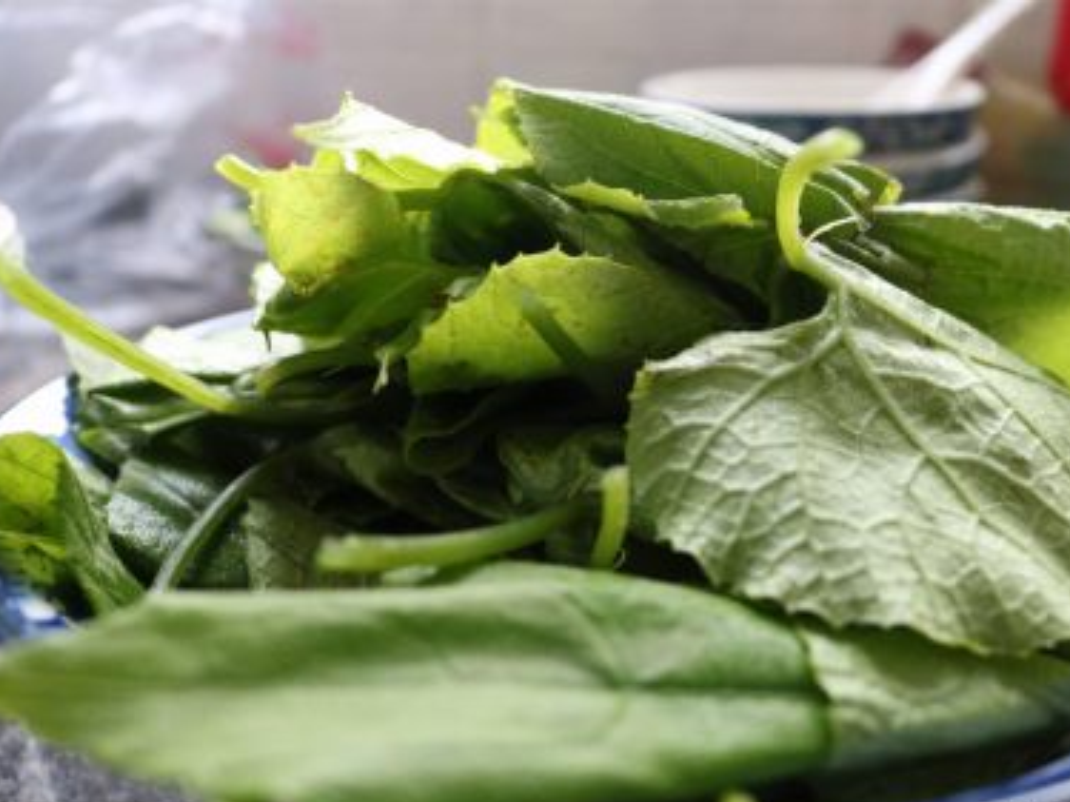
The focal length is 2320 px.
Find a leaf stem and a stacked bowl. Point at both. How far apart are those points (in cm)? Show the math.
Leaf stem: pixel (141, 358), depth ≈ 45.4 cm
Stacked bowl: pixel (851, 107), depth ≈ 80.7 cm
Offset in the image plane ≈ 20.1 cm
Depth offset = 80.7 - 45.4 = 35.3 cm
Straight-line distance = √(offset in the image plane² + depth offset²) = √(20.1² + 35.3²) = 40.6 cm
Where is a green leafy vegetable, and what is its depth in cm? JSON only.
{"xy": [897, 472], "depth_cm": 42.3}
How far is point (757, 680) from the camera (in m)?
0.39
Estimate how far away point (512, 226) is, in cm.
47.0
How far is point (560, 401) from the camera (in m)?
0.47
